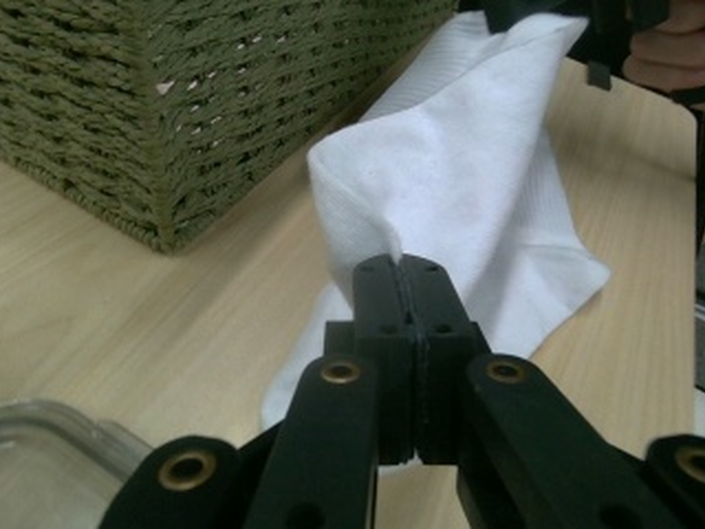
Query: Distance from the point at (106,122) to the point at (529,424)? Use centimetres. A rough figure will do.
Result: 17 centimetres
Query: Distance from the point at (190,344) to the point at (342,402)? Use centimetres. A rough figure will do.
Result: 13 centimetres
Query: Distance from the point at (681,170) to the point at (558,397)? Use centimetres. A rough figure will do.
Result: 36 centimetres
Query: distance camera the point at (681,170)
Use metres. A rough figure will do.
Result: 0.34 metres
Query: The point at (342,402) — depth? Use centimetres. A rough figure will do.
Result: 7 centimetres
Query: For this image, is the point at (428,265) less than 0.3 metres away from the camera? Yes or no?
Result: yes
